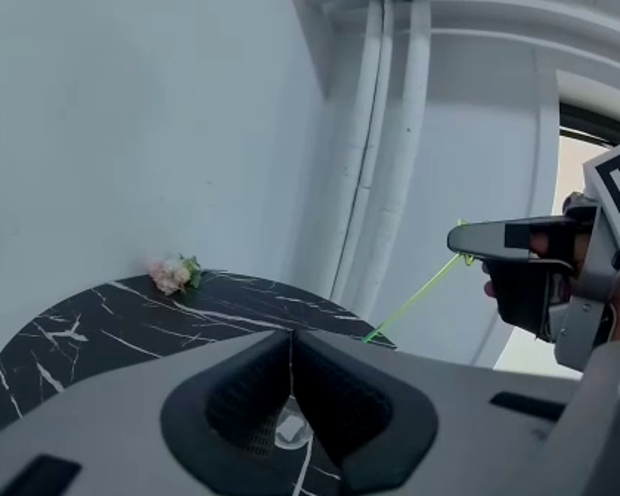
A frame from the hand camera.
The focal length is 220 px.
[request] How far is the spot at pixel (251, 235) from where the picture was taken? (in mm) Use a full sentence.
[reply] The range from the camera to the spot at pixel (251, 235) is 968 mm.
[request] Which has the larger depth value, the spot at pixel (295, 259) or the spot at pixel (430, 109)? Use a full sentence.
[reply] Checking the spot at pixel (295, 259) against the spot at pixel (430, 109), the farther from the camera turns out to be the spot at pixel (295, 259).
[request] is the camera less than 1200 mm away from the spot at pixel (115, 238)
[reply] yes
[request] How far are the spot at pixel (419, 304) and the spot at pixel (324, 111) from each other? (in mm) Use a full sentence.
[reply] The distance from the spot at pixel (419, 304) to the spot at pixel (324, 111) is 1180 mm.
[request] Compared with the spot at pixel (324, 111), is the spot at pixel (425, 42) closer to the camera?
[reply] yes
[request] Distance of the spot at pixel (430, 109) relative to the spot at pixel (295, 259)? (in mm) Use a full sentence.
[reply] Between the spot at pixel (295, 259) and the spot at pixel (430, 109), the distance is 1094 mm.
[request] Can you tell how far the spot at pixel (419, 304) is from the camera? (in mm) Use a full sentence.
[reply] The spot at pixel (419, 304) is at a depth of 1076 mm.
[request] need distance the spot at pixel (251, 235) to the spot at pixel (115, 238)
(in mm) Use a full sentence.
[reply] The actual distance between the spot at pixel (251, 235) and the spot at pixel (115, 238) is close to 555 mm.
